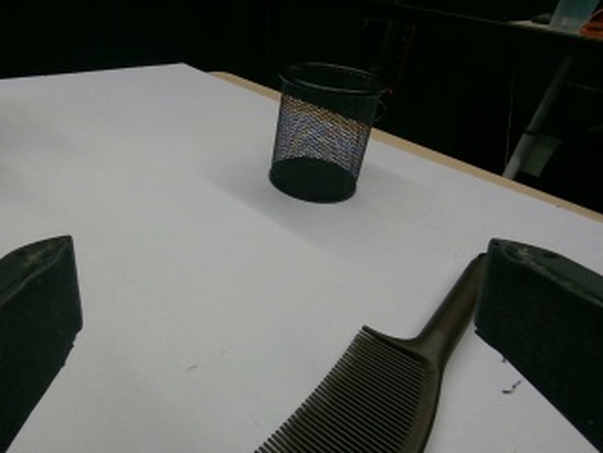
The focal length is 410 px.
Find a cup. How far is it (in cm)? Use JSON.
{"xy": [325, 133], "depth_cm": 32.6}
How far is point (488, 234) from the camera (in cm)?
34.0
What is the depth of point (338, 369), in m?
0.21
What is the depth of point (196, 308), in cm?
24.1
